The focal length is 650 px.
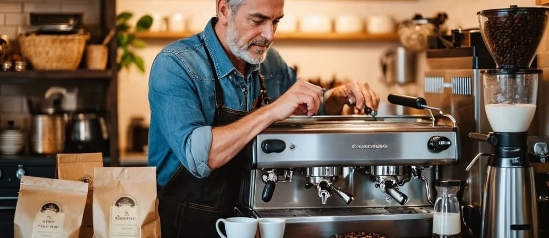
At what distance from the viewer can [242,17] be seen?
2.04 m

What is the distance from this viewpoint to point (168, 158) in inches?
83.8

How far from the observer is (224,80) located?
82.4 inches

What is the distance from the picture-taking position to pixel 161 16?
4.21 metres

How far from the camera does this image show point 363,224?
1.79 m

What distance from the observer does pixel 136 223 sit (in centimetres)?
158

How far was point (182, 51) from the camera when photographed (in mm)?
2029

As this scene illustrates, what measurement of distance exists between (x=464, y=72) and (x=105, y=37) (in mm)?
2230

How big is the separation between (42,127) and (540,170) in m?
2.48

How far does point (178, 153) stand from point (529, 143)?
39.7 inches

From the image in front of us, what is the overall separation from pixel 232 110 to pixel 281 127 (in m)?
0.26

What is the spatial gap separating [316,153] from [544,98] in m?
0.76

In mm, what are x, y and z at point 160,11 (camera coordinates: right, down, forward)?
(-771, -722, 4387)

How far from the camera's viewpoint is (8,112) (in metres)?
3.68

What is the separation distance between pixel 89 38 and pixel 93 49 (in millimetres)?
143

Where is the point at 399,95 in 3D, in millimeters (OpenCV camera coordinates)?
(403, -76, 2105)

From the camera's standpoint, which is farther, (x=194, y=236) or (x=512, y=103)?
(x=194, y=236)

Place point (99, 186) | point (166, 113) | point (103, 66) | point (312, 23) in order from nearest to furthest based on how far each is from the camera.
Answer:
1. point (99, 186)
2. point (166, 113)
3. point (103, 66)
4. point (312, 23)

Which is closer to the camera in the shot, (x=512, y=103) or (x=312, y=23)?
(x=512, y=103)

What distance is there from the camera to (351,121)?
6.75 feet

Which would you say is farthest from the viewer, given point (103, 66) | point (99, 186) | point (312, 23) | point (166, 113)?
point (312, 23)

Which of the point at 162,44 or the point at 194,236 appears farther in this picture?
the point at 162,44

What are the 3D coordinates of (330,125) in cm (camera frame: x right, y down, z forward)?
(16, 2, 189)
